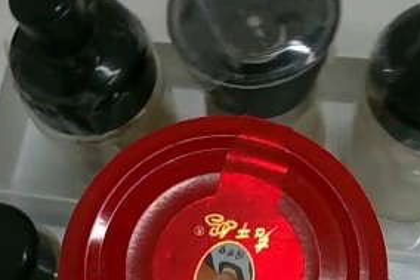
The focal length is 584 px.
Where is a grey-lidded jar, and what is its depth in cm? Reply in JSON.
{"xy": [255, 18], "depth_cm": 20.4}
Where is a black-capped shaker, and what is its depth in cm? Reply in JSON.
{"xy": [82, 55], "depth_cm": 22.3}
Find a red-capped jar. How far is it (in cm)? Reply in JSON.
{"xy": [224, 274], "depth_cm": 10.8}
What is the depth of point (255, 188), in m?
0.12
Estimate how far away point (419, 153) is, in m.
0.23
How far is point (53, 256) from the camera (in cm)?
23.1
